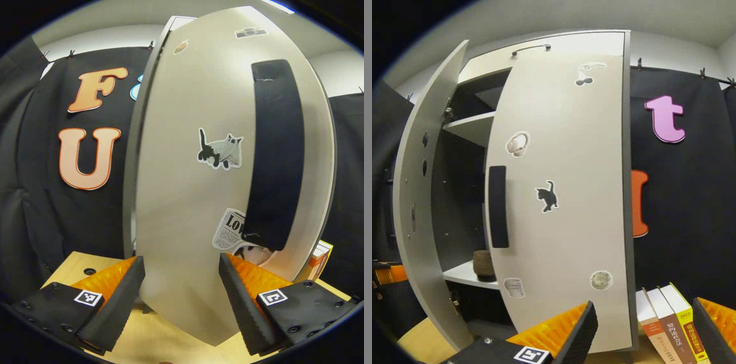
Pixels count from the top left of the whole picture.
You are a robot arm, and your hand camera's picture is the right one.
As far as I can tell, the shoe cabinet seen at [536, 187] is 37.3 centimetres from the camera.
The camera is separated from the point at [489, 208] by 33.9 centimetres.
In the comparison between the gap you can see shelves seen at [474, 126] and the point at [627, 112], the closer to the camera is the point at [627, 112].
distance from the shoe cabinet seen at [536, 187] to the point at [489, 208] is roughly 9.3 centimetres
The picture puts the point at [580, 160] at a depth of 37.2 centimetres.
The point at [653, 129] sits 83.7 centimetres from the camera.
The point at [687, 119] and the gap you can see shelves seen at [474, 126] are 92.9 centimetres apart.
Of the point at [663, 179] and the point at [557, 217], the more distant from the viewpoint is the point at [663, 179].
